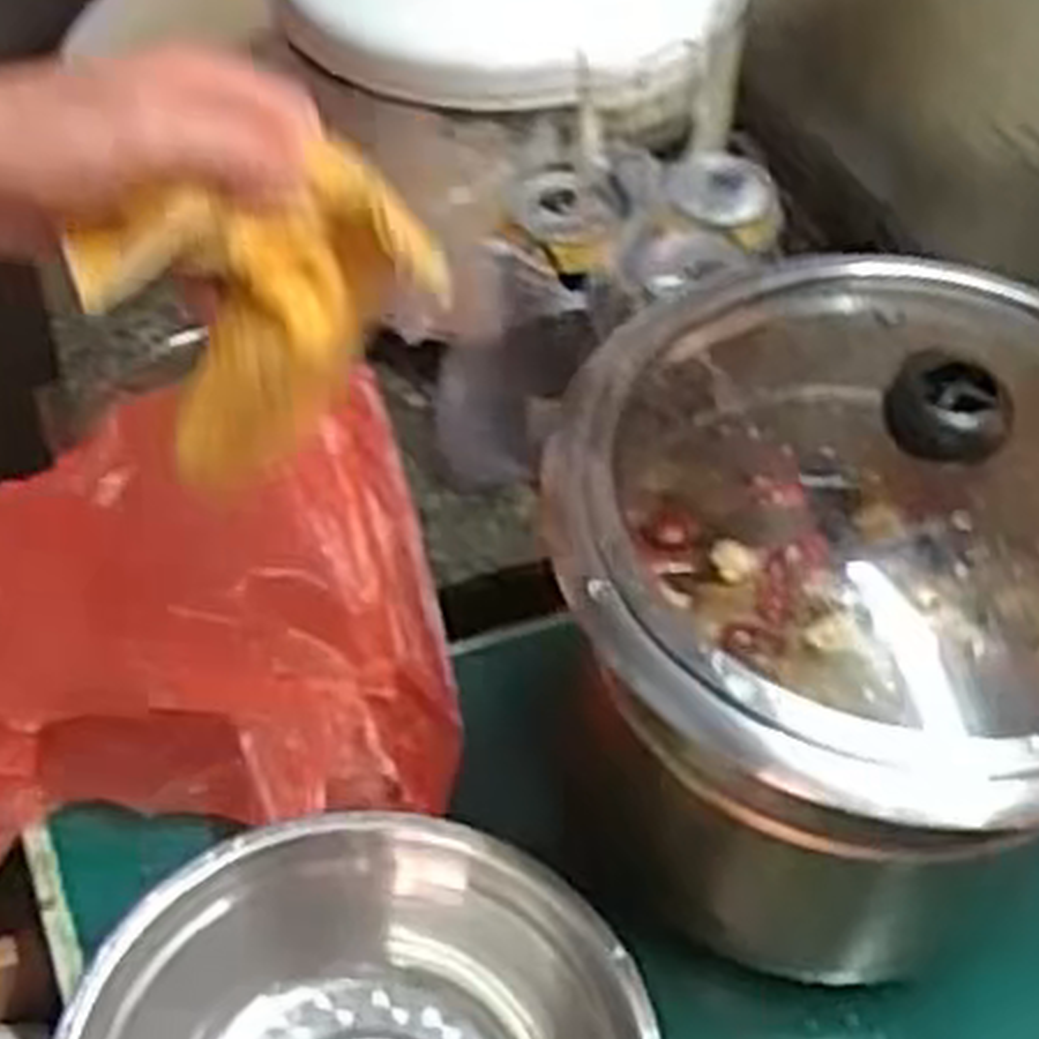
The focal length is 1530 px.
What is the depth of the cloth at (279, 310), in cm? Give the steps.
Endpoints: (175, 440), (448, 270)
True size ≈ 11.1 cm
Size in the image = sqrt((448 - 175)^2 + (440 - 270)^2) = 322 px
Depth = focal length * true size / size in the image = 1530 * 11.1 / 322 = 52.7 cm
